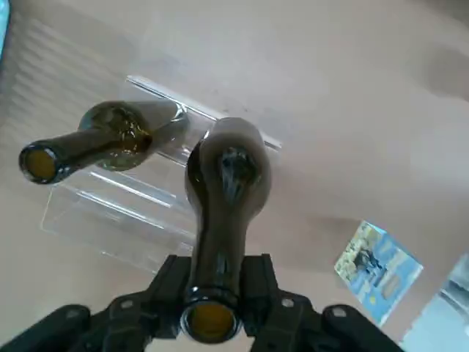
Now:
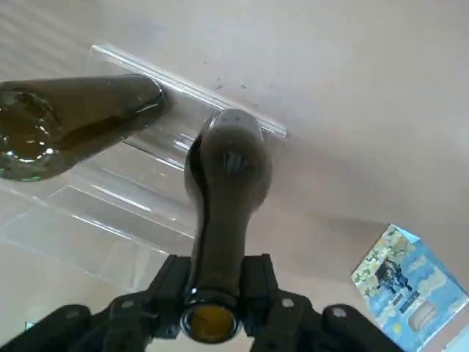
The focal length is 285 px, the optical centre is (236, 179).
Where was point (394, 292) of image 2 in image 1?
[369, 272]
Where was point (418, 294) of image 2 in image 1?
[386, 270]
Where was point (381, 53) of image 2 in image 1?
[350, 86]
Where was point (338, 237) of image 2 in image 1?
[322, 233]
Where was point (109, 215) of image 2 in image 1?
[126, 219]
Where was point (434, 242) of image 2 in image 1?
[398, 234]
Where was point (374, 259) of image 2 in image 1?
[351, 250]
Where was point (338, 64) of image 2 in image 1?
[319, 94]
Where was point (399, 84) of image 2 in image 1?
[364, 110]
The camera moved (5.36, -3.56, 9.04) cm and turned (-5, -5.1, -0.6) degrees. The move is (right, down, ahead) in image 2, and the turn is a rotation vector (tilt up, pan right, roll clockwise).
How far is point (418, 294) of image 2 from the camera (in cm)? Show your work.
Same point in image 1: (386, 270)
Lens distortion: small
With the camera's turn undone = (386, 270) rotated by (5, 5.1, 0.6) degrees = (415, 249)
Disparity in y = 249 − 294 = -45 px
Pixels from centre = 249 − 179 = 70 px
Depth = (focal length × move down − pixels from centre × move ahead) / disparity = (285 × (-3.56) − 70 × 9.04) / (-45) = (-1014.6 − 632.8) / (-45) = -1647.4 / (-45) = 36.6 cm
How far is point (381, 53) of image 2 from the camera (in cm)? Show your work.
Same point in image 1: (350, 86)
Lens distortion: small
With the camera's turn undone = (350, 86) rotated by (5, 5.1, 0.6) degrees = (386, 54)
Disparity in x = 386 − 381 = 5 px, too small to triangulate
Depth ≈ 37.7 cm
